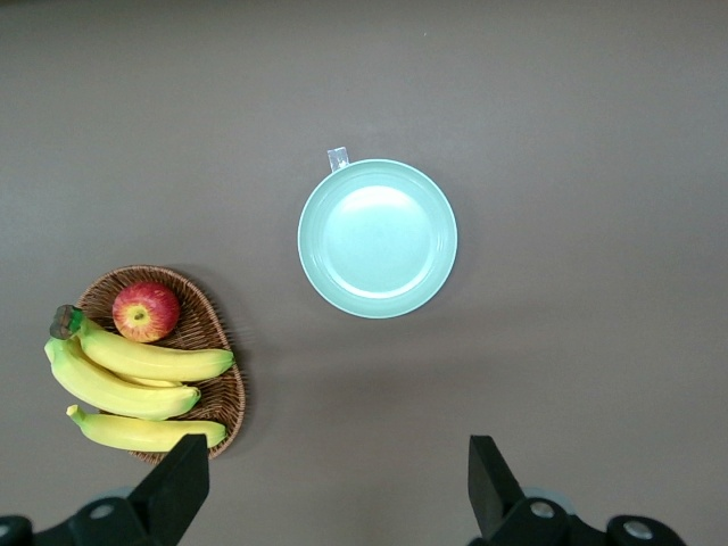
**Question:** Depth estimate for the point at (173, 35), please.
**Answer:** 55.4 centimeters.

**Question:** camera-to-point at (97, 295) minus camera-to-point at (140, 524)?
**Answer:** 46.7 centimeters.

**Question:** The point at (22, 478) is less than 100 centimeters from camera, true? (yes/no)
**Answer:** Yes.

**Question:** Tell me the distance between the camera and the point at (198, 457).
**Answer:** 14.2 centimeters.

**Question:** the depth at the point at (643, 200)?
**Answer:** 54.9 centimeters.

